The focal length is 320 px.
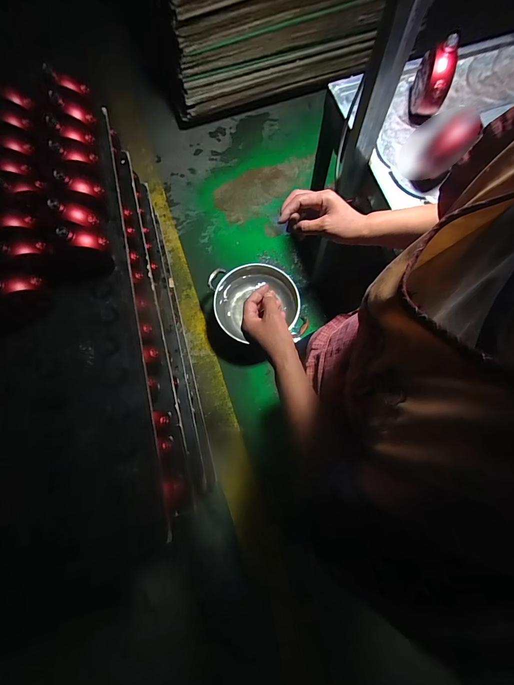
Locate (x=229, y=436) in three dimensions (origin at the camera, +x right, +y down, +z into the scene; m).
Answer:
(-0.112, 0.380, 1.306)

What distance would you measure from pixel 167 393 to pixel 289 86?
5.685 ft

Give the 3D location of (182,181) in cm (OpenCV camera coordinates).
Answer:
(-38.6, -83.0, 167.2)

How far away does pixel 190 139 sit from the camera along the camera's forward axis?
69.91 inches

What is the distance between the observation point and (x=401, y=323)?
0.25 meters

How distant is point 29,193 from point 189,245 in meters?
0.82

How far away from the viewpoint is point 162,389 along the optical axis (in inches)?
36.77

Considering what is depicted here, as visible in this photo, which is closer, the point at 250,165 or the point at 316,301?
the point at 316,301

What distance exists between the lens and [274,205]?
1615 millimetres

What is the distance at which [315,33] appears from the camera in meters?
1.52

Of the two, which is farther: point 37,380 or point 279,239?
point 279,239

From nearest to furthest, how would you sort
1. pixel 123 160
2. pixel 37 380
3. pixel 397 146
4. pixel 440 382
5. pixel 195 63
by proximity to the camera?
1. pixel 440 382
2. pixel 37 380
3. pixel 397 146
4. pixel 123 160
5. pixel 195 63

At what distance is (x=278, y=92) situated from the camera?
171.8 centimetres

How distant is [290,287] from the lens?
1380 mm

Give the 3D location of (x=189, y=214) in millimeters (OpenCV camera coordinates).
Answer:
(-337, -635, 1611)

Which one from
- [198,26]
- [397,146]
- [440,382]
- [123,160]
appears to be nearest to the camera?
[440,382]

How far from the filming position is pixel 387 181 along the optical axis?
851 millimetres

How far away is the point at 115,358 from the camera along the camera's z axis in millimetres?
801

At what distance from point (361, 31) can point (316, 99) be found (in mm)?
326

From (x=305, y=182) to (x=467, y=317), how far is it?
1.66 meters

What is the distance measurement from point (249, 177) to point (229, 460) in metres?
1.38

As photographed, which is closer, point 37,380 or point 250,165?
point 37,380

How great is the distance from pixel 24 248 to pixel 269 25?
150.4 centimetres
